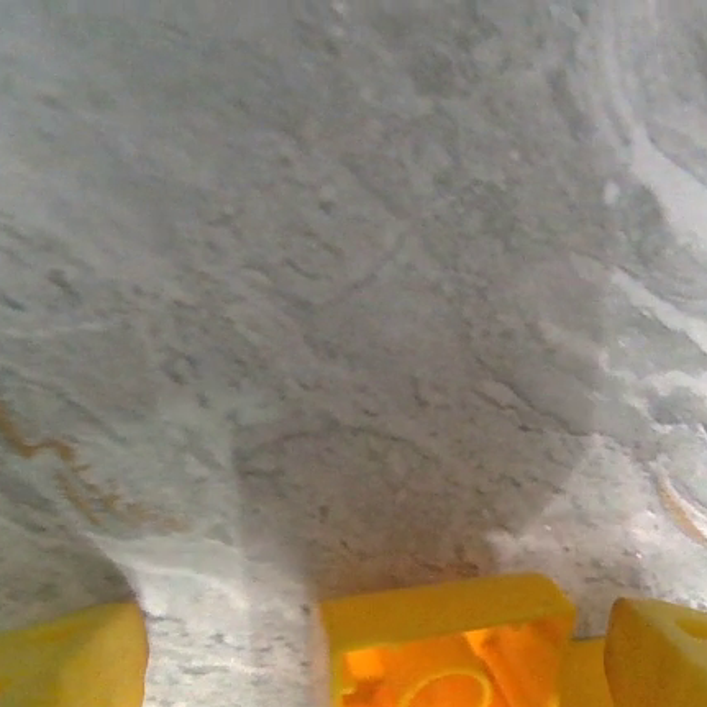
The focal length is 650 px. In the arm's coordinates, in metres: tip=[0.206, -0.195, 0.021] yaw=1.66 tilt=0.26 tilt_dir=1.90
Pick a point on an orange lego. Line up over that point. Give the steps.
Orange lego: at (433, 701)
Spot straight below the gripper: (373, 636)
Gap right in the picture ≈ 0.007 m
Gap up in the picture ≈ -0.007 m
Picture right, in the arm's axes = (cos(yaw), sin(yaw)) = (cos(1.66), sin(1.66)) = (-0.089, 0.996)
Picture up, in the arm's axes = (-sin(yaw), cos(yaw)) = (-0.996, -0.089)
Move = gap right · picture right + gap up · picture up = 0.007 · (-0.089, 0.996) + (-0.007) · (-0.996, -0.089) = (0.006, 0.008) m
New position = tip + move = (0.206, -0.195) + (0.006, 0.008) = (0.212, -0.187) m
Distance to move = √(0.006² + 0.008²) = 0.010 m
Lined up to begin with (within 0.02 m)? 0.010 < 0.02, so yes
